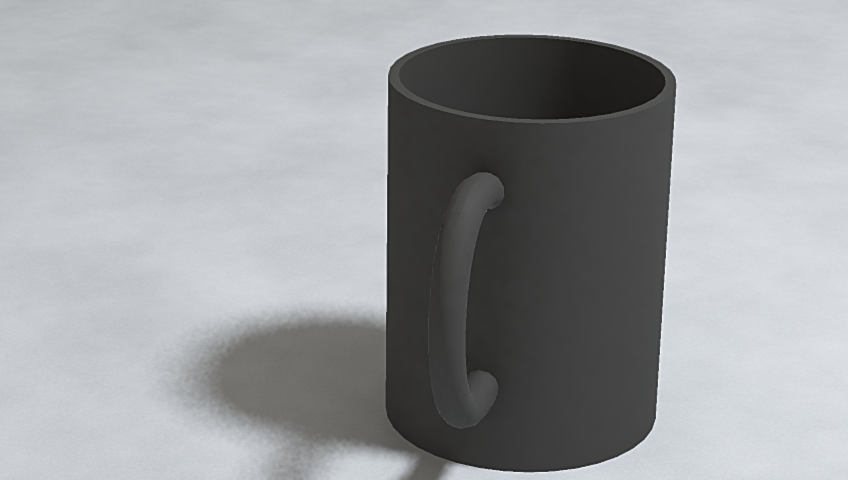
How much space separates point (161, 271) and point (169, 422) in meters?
0.11

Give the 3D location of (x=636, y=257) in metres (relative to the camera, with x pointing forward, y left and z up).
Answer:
(0.583, -0.059, -0.005)

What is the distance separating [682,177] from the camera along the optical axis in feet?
2.68

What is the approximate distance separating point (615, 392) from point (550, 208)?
0.06 m

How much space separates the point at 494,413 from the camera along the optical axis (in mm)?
589

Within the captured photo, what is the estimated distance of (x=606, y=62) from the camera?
0.62 metres

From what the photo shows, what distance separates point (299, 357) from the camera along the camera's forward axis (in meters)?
0.66

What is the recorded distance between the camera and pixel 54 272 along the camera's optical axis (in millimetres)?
722

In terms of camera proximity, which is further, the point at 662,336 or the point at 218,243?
the point at 218,243

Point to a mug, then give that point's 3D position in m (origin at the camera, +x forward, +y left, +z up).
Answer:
[534,250], at (0.569, -0.030, -0.003)

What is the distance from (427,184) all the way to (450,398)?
61 millimetres

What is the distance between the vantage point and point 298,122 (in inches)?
34.28

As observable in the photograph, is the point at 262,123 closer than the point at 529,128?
No

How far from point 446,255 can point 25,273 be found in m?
0.23

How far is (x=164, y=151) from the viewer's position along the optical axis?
2.743 feet

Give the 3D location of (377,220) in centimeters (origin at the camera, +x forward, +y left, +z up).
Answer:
(77.1, 1.7, 0.7)

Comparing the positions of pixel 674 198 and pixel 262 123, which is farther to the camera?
pixel 262 123

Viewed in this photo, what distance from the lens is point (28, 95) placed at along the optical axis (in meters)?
0.90
